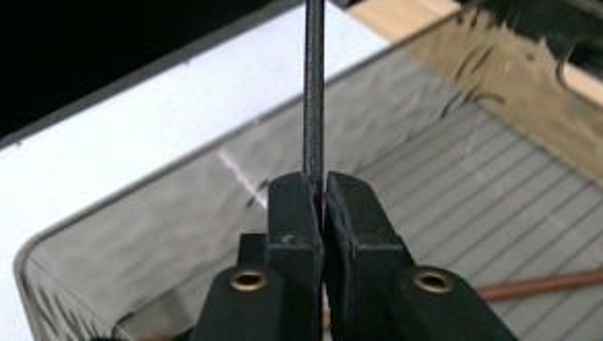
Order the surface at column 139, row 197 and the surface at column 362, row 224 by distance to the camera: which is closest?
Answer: The surface at column 362, row 224 is nearer the lens.
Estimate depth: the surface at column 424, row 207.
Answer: Estimated at 24 cm.
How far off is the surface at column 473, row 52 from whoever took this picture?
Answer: Somewhere near 25 cm.
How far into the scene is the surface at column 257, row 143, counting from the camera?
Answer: Depth: 19 cm.
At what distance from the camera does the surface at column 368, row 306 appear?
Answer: That's 8 cm.
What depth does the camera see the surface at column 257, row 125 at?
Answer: Around 18 cm.
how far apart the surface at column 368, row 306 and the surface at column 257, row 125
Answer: Around 12 cm.
